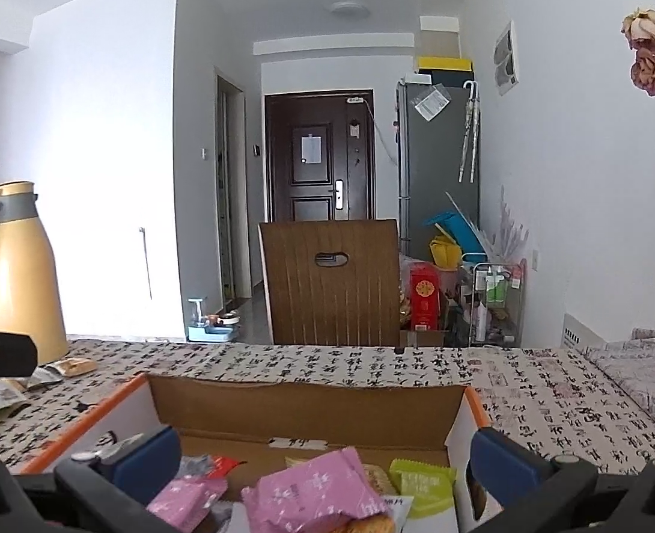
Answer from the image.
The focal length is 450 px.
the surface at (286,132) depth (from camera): 470.0 centimeters
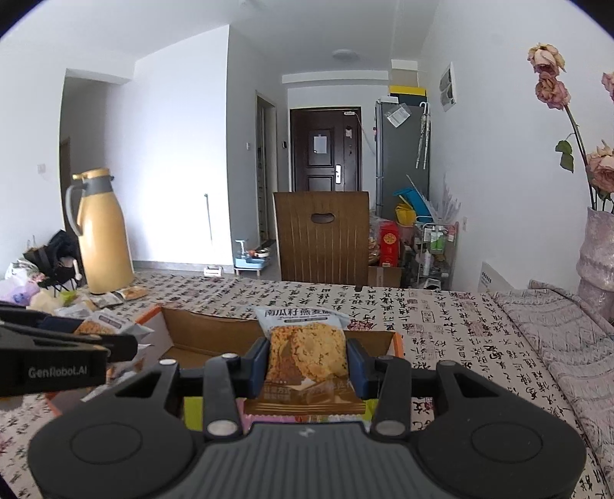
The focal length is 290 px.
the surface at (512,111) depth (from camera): 81.8 centimeters
